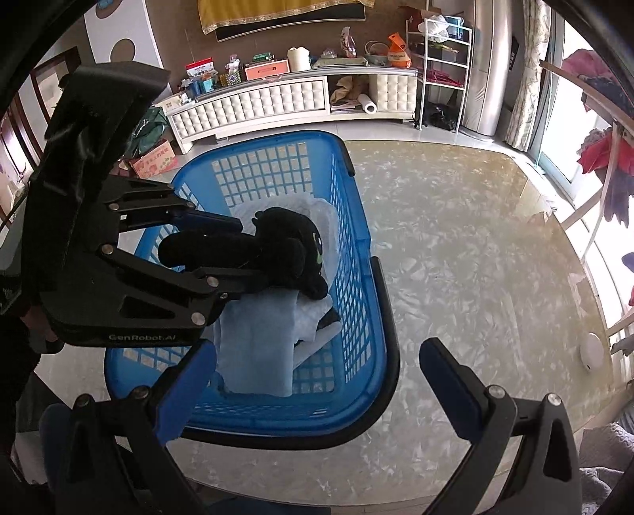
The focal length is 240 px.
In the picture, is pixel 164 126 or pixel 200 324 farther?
pixel 164 126

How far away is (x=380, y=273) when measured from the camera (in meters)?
0.127

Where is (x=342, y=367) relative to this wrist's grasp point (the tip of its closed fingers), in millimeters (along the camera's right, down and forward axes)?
(21, 52, 78)

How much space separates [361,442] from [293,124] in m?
1.632

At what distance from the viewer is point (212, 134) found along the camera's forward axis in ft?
4.473

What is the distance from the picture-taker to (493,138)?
1.239 m

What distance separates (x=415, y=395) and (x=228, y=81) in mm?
1648

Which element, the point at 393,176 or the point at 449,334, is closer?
the point at 449,334

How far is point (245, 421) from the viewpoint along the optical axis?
9.0cm

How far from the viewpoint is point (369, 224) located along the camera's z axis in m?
0.314

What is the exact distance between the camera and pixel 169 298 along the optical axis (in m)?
0.104

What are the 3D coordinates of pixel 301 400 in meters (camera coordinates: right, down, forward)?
(-0.015, 0.116, 0.195)

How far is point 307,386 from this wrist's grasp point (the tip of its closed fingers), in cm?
10.0

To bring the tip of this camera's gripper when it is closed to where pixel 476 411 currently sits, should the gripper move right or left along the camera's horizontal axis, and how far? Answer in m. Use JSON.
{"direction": "right", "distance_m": 0.049}

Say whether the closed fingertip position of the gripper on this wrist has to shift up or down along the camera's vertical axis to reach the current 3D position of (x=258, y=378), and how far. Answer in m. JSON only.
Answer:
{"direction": "down", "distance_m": 0.047}

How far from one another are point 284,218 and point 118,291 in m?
0.125

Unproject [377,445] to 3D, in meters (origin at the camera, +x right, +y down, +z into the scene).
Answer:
(0.052, 0.156, 0.172)

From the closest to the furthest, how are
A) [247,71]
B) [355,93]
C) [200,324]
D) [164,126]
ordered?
[200,324] < [247,71] < [164,126] < [355,93]

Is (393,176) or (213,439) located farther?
(393,176)

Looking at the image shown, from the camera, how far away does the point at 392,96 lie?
3.885 ft

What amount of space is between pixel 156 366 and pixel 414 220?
0.339 metres

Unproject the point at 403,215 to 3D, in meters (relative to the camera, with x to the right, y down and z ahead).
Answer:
(0.118, -0.077, 0.318)

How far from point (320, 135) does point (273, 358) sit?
0.209m

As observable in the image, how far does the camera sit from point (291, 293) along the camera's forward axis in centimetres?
17.6

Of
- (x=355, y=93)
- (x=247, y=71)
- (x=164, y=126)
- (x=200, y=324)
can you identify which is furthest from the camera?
(x=355, y=93)

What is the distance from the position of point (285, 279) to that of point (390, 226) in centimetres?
19.4

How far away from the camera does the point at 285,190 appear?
0.267 metres
